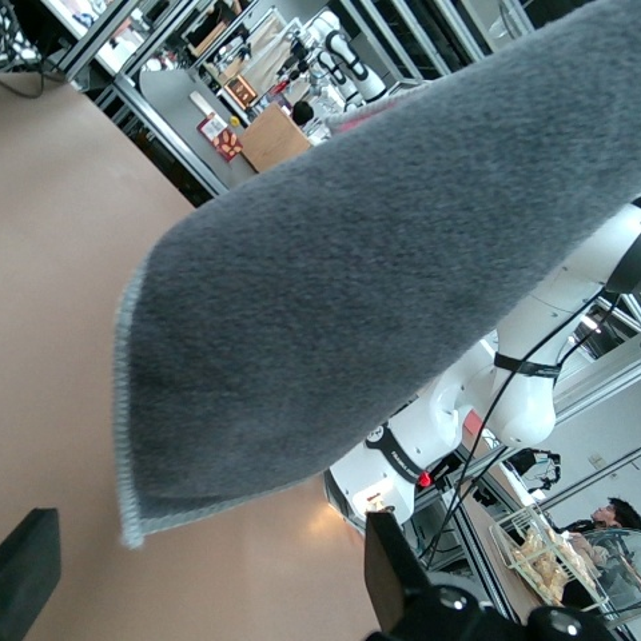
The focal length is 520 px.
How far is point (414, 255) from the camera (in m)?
0.167
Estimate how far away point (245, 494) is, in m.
0.225
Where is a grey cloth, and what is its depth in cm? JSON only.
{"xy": [377, 281], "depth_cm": 17.0}
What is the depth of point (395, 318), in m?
0.177
